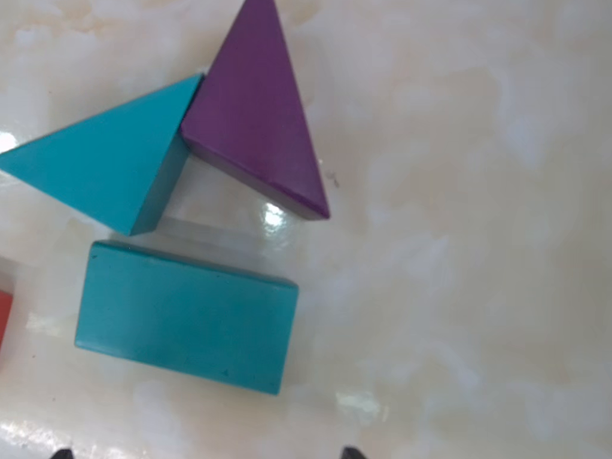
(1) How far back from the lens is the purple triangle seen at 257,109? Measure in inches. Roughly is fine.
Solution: 4
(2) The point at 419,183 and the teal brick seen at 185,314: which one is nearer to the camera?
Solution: teal brick seen at 185,314
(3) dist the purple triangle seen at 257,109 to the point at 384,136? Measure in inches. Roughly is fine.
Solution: 2
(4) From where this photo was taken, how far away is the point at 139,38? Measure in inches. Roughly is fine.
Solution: 5
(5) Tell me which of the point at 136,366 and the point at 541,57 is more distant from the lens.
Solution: point at 541,57
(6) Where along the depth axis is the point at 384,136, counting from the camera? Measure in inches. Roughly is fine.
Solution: 5
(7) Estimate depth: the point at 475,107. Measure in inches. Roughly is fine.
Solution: 5
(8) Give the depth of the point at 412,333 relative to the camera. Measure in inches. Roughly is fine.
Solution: 5
